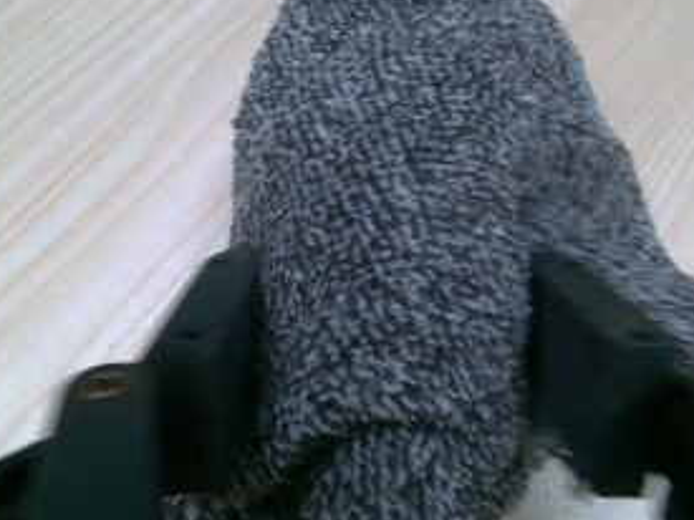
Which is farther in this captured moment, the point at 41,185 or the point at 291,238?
the point at 41,185

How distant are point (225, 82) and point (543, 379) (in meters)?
0.128

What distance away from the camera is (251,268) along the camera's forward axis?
0.090 m

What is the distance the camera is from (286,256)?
87 millimetres

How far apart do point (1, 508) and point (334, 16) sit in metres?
0.095

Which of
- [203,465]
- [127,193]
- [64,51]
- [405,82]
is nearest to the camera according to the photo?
[203,465]

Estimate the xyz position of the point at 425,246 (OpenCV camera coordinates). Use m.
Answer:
(0.011, -0.002, 0.079)

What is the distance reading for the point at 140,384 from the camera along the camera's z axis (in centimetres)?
6.5

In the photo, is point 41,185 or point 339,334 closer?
point 339,334

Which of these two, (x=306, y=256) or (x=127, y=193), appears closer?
(x=306, y=256)

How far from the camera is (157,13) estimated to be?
0.179m

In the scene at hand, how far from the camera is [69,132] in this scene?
158mm

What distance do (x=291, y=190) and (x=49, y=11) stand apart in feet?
0.482

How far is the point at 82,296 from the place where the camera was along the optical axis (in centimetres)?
13.6

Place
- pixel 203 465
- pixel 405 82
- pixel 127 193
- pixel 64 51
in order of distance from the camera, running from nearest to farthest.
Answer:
pixel 203 465
pixel 405 82
pixel 127 193
pixel 64 51

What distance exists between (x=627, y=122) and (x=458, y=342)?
0.111m

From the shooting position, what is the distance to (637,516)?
110mm

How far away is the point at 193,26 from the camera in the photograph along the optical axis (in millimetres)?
175

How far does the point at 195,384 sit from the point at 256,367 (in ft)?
0.054

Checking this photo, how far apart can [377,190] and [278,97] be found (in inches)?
1.24

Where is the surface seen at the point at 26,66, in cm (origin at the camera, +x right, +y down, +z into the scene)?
(-10.2, -6.1, 17.0)

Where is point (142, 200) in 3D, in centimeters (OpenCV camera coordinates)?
(-5.6, -1.6, 14.7)

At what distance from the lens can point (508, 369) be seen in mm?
81
